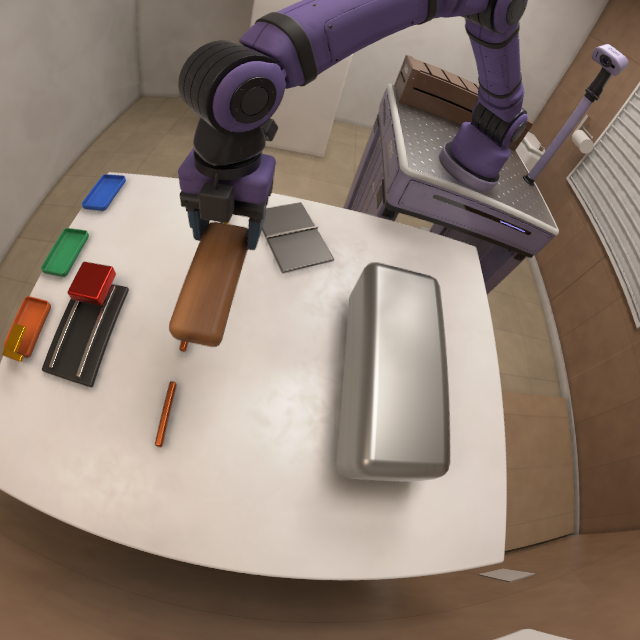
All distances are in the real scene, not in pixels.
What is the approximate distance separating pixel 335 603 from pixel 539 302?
7.495ft

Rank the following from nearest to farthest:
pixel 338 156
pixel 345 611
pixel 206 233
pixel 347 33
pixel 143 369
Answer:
1. pixel 347 33
2. pixel 206 233
3. pixel 143 369
4. pixel 345 611
5. pixel 338 156

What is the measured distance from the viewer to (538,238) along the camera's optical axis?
2.835 feet

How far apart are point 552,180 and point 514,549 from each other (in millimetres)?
2584

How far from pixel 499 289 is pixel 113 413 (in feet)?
7.285

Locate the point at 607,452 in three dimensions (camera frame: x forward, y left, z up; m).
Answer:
(1.248, -1.608, -0.741)

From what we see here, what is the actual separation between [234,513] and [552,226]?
3.684ft

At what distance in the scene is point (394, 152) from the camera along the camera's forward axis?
0.846m

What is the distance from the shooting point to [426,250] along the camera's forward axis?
33.07 inches

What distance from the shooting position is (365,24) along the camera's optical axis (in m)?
0.217

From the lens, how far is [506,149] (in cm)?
71.6

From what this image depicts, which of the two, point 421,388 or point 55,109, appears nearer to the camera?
point 421,388

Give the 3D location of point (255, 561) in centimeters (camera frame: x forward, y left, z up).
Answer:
(43.2, 10.5, -39.3)

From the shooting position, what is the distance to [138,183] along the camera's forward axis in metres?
0.752

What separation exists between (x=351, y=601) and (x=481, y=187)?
1.208 meters

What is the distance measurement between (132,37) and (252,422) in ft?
10.599

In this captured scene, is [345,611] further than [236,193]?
Yes

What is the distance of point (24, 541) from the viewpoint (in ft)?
1.502

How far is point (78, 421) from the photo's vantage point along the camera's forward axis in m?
0.466

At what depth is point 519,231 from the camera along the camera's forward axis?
857 millimetres

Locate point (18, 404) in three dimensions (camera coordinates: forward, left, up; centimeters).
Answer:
(43.9, 58.7, -16.4)

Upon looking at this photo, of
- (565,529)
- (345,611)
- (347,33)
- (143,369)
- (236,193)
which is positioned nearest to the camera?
(347,33)

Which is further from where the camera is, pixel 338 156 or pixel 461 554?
pixel 338 156
